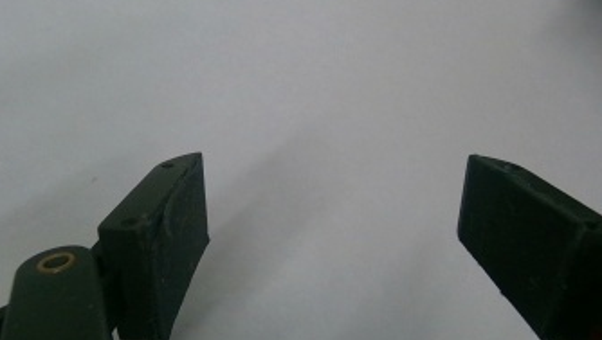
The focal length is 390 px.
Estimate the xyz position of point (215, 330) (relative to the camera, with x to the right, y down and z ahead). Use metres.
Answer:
(-0.028, 0.052, 0.126)

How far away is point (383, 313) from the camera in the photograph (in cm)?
14.9

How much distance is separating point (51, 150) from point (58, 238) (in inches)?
1.24

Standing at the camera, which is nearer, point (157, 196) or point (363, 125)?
point (157, 196)

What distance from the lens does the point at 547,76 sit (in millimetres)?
257

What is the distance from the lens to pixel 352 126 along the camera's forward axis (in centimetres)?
18.3

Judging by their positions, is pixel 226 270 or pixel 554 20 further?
pixel 554 20

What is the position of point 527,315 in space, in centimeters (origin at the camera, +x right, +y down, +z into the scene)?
(4.7, 3.1, 8.2)

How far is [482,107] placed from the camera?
0.727 feet

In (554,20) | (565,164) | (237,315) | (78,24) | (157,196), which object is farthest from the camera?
(554,20)

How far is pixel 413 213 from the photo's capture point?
0.571ft

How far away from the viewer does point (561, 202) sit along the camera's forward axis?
0.076 metres

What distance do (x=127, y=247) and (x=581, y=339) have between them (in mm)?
86

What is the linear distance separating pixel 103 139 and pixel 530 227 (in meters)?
0.134

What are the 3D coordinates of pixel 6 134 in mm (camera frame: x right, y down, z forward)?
(-99, -12, 129)

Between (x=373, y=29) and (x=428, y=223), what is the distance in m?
0.112

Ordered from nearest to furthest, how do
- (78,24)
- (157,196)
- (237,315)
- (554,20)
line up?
(157,196) → (237,315) → (78,24) → (554,20)

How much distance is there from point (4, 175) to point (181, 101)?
6.5 cm

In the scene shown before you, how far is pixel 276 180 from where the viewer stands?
0.157 metres

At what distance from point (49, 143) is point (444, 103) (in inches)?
7.23

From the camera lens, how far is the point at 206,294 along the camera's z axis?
13.0cm

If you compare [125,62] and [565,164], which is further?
[565,164]

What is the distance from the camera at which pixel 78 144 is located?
0.445 feet
